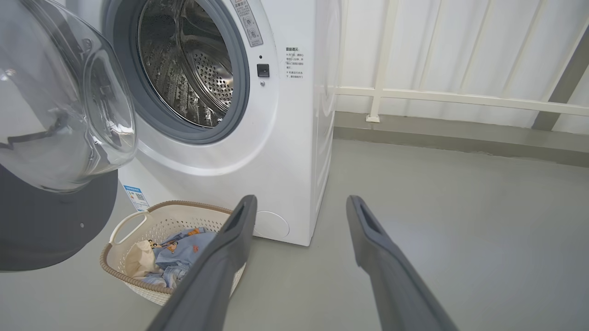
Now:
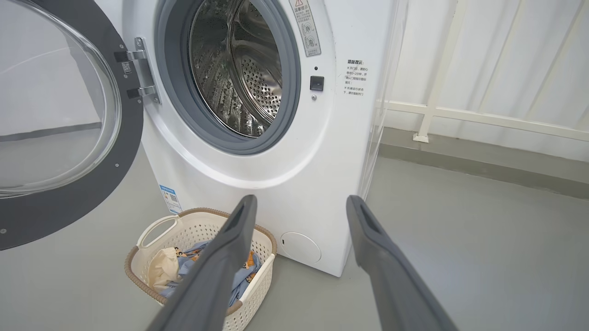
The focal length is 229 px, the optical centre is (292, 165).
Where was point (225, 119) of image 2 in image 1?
[183, 114]
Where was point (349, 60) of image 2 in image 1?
[286, 48]
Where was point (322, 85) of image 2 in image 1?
[268, 71]
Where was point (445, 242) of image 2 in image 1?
[398, 206]
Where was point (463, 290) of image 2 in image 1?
[413, 242]
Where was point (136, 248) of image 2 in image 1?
[109, 245]
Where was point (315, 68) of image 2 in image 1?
[260, 56]
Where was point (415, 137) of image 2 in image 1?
[367, 118]
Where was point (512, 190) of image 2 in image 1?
[453, 156]
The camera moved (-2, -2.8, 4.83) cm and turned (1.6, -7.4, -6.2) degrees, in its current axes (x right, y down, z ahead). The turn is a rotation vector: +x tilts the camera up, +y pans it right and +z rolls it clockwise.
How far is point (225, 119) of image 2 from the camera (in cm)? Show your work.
Same point in image 1: (183, 114)
Lens distortion: small
Without the rotation = (183, 114) rotated by (-1.6, 7.4, 6.2) degrees = (223, 114)
Shift in y = 114 - 119 = -5 px, too small to triangulate
Depth by eye ≈ 59.6 cm
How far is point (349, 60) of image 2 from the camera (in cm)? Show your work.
Same point in image 1: (286, 48)
Lens distortion: small
Without the rotation = (286, 48) rotated by (-1.6, 7.4, 6.2) degrees = (328, 57)
Shift in x = 328 - 349 = -21 px
Pixels from centre = 328 - 292 = 36 px
Depth = (focal length × move right - pixels from centre × move ahead) / shift = (229 × (-2) - 36 × 4.83) / (-21) = (-458 - 173.88) / (-21) = -631.88 / (-21) = 30.1 cm
